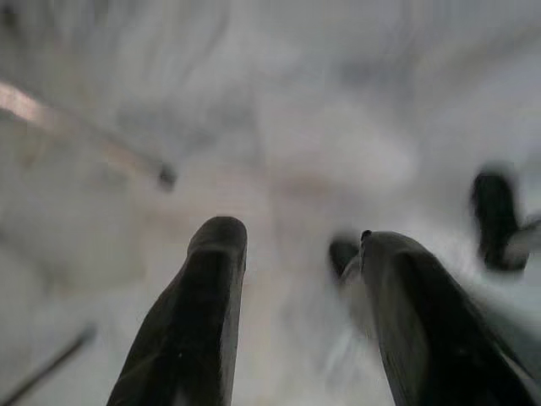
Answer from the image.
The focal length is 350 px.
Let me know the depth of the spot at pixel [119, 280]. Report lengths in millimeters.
773 millimeters
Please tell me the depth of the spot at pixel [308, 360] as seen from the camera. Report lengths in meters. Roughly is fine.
0.63 meters
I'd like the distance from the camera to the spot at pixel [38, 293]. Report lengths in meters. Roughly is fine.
0.81 meters
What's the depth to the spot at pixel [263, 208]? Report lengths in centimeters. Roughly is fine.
62 centimeters
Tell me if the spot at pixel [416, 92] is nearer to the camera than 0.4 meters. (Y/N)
N
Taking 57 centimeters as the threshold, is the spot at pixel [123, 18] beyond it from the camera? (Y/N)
Y
